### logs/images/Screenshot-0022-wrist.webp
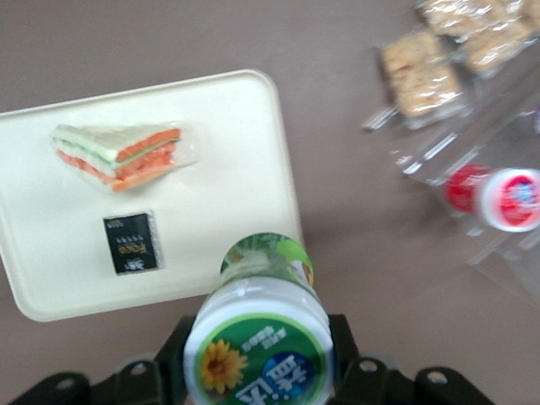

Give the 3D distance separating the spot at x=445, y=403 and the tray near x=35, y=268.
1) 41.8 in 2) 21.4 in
2)
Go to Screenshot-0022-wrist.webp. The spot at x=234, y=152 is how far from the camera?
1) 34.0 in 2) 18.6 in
2)
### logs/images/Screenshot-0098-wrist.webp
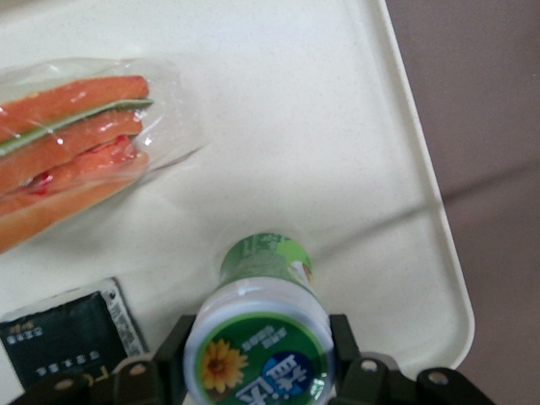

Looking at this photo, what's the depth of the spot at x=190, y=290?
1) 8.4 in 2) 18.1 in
1)
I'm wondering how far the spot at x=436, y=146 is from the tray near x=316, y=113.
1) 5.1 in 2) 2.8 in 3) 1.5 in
2)
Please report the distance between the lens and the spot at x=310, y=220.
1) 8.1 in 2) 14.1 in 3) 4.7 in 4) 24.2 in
1)
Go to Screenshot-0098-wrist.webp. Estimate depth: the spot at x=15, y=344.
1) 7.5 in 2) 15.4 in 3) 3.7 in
1)
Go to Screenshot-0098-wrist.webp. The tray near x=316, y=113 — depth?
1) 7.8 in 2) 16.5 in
1)
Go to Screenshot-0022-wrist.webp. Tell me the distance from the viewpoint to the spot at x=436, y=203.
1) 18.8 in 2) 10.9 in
1)
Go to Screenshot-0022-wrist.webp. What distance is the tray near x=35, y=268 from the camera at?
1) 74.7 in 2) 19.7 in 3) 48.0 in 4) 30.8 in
2)
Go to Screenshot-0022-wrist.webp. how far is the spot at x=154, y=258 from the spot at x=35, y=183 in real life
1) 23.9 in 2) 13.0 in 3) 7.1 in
3)
